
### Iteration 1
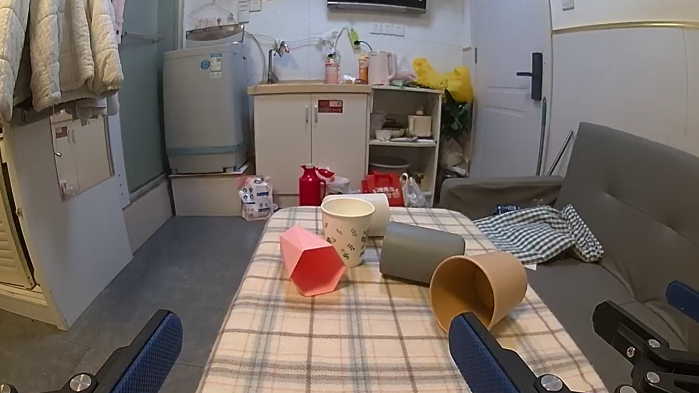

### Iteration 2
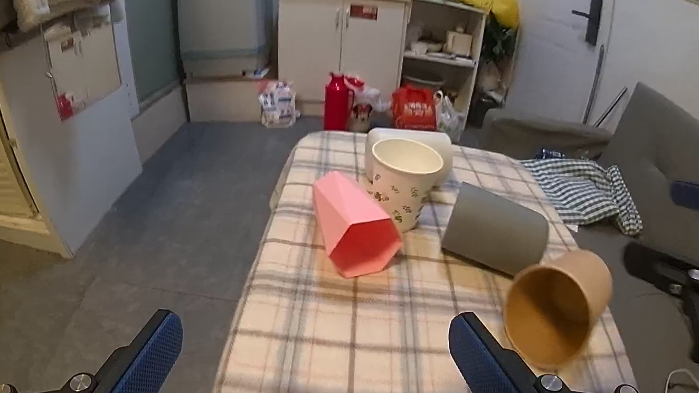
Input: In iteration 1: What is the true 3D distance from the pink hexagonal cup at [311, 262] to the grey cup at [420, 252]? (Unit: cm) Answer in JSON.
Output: {"result_cm": 13.2}
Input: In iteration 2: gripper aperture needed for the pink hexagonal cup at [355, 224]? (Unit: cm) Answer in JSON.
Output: {"result_cm": 5.7}
